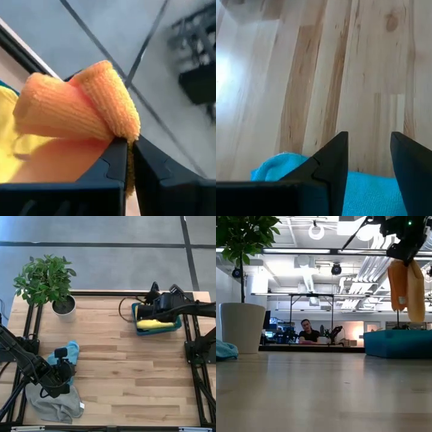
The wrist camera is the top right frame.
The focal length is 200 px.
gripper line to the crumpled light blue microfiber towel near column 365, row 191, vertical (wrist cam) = Down by 10 cm
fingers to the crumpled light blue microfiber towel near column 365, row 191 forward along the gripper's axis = 7 cm
